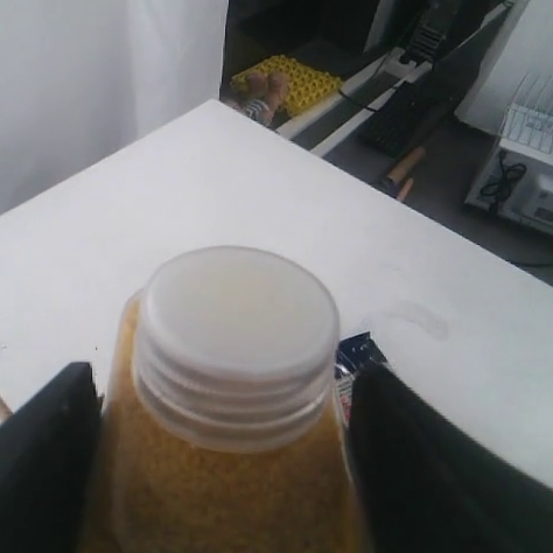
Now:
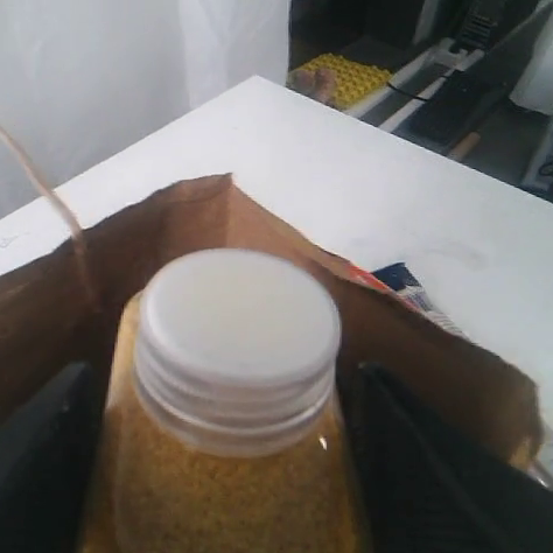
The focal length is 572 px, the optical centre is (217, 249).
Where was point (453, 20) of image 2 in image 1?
[404, 30]
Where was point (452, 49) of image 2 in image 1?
[402, 59]
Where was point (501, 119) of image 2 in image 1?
[445, 134]
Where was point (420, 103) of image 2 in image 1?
[370, 113]
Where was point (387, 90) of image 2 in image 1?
[338, 98]
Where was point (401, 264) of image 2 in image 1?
[367, 334]
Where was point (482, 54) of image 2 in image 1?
[430, 66]
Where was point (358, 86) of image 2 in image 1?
[310, 92]
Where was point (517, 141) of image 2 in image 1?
[460, 158]
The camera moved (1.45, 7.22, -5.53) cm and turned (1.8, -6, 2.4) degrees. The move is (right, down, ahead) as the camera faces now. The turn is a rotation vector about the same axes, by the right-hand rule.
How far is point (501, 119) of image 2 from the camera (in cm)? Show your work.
Same point in image 1: (445, 134)
Lens distortion: small
Without the rotation = (445, 134) rotated by (-1.8, 6, -2.4) degrees = (511, 136)
Shift in y = 136 - 119 = 17 px
Pixels from centre = 136 - 249 = -113 px
Depth = (focal length × move down - pixels from centre × move ahead) / shift = (572 × 7.22 - (-113) × (-5.53)) / 17 = (4129.84 - 624.89) / 17 = 3504.95 / 17 = 206.2 cm
